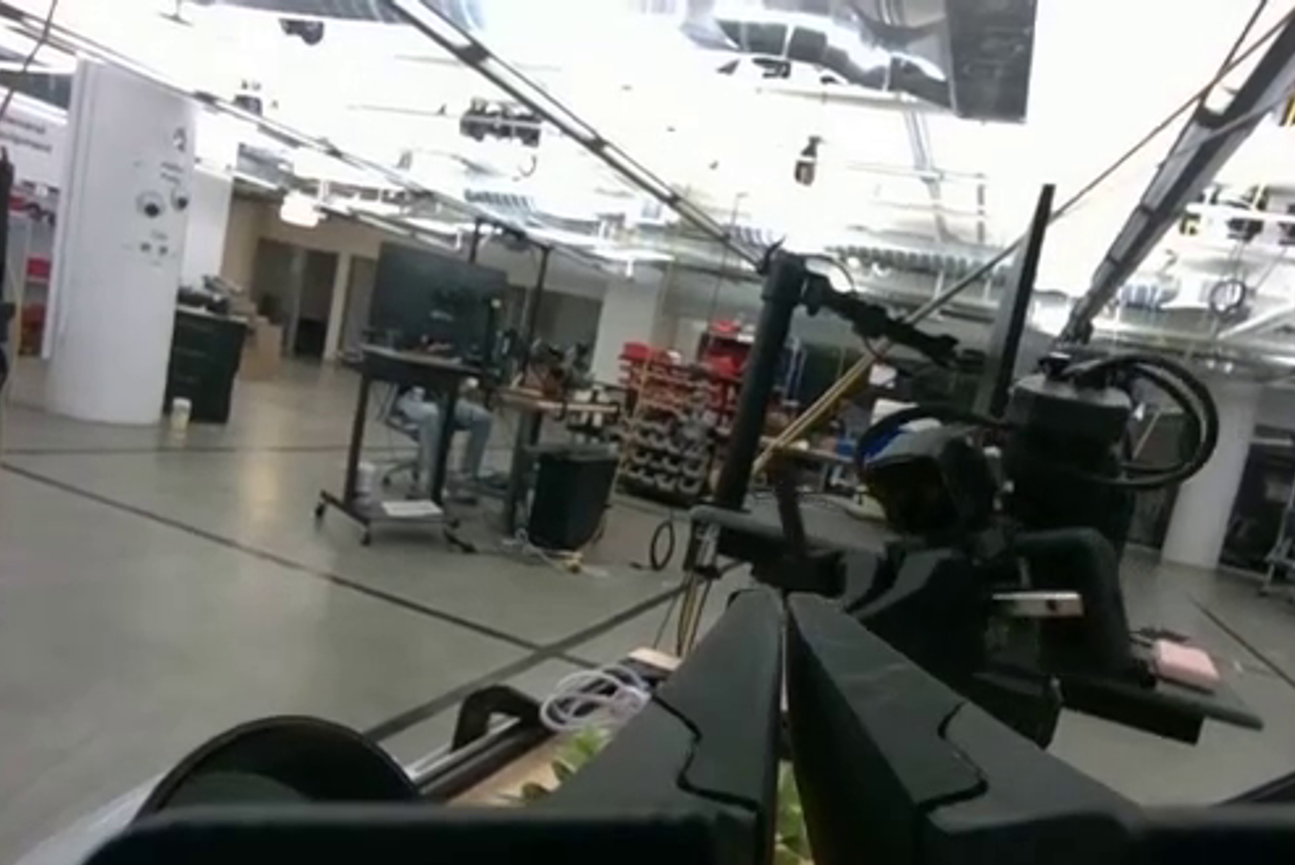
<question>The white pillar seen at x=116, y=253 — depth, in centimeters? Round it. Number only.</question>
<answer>411</answer>
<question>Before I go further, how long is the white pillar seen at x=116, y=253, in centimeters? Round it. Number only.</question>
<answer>165</answer>
